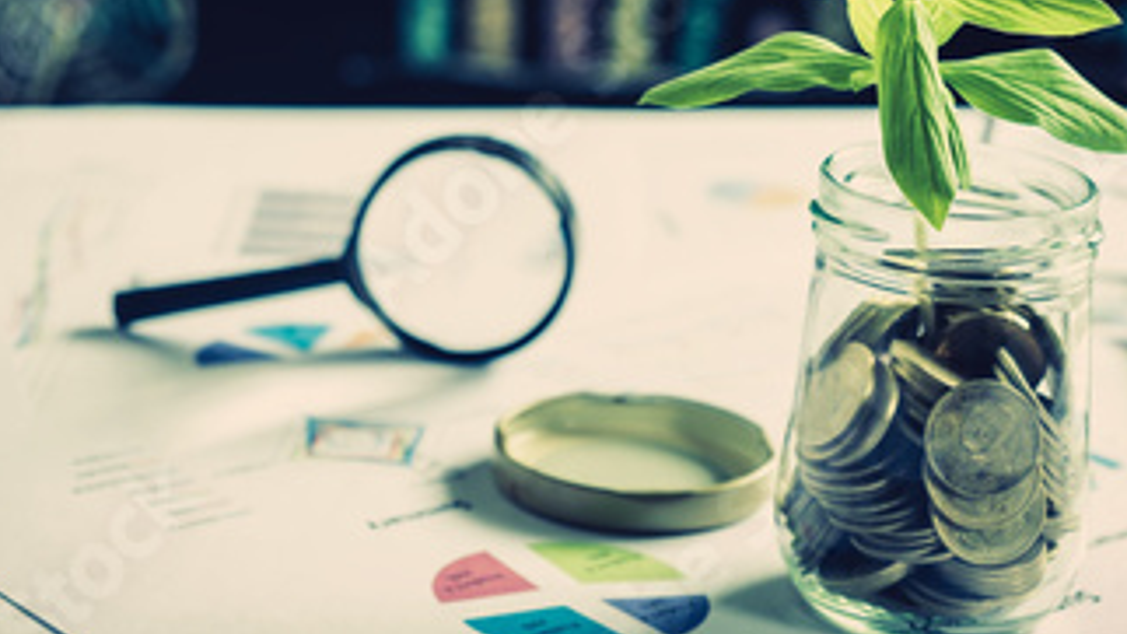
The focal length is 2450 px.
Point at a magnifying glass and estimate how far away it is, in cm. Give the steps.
Position in the image: (428, 253)
Edge pixels: (113, 309), (572, 229)
Apparent span = √((572 − 113)² + (309 − 229)²) = 466 px
Physical span ≈ 12.7 cm
Distance from the camera = focal length × physical span / apparent span = 2450 × 12.7 / 466 = 66.8 cm
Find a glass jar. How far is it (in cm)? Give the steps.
Position in the image: (943, 401)
Edge pixels: (915, 632), (981, 148)
Apparent span = √((981 − 915)² + (632 − 148)²) = 488 px
Physical span ≈ 10.0 cm
Distance from the camera = focal length × physical span / apparent span = 2450 × 10.0 / 488 = 50.2 cm
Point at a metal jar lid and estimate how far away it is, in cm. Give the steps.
Position in the image: (635, 464)
Edge pixels: (498, 453), (771, 471)
Apparent span = √((771 − 498)² + (471 − 453)²) = 274 px
Physical span ≈ 6.4 cm
Distance from the camera = focal length × physical span / apparent span = 2450 × 6.4 / 274 = 57.2 cm
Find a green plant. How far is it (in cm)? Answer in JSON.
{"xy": [915, 8], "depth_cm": 49.0}
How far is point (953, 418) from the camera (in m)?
0.493
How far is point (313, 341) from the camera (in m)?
0.657
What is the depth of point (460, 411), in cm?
61.6
